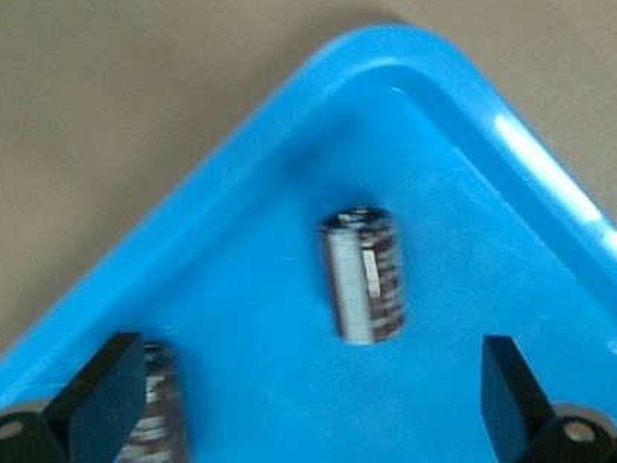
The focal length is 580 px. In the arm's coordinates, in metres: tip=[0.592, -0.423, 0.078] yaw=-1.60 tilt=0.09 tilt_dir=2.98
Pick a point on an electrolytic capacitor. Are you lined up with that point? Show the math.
Electrolytic capacitor: pixel (363, 274)
Going straight down, the gripper lands at: (324, 284)
Gap right in the image: about 0.015 m
Gap up in the image: about 0.005 m
Image right, in the arm's axes = (cos(yaw), sin(yaw)) = (cos(-1.60), sin(-1.60)) = (-0.029, -1.000)
Image up, in the arm's axes = (-sin(yaw), cos(yaw)) = (1.000, -0.029)
Move = gap right * image right + gap up * image up = 0.015 * (-0.029, -1.000) + 0.005 * (1.000, -0.029) = (0.005, -0.015) m
Target = tip + move = (0.592, -0.423) + (0.005, -0.015) = (0.597, -0.438) m
Distance to move = sqrt(0.005^2 + (-0.015)^2) = 0.016 m
Lined up (within 0.02 m)? 0.016 < 0.02, so yes
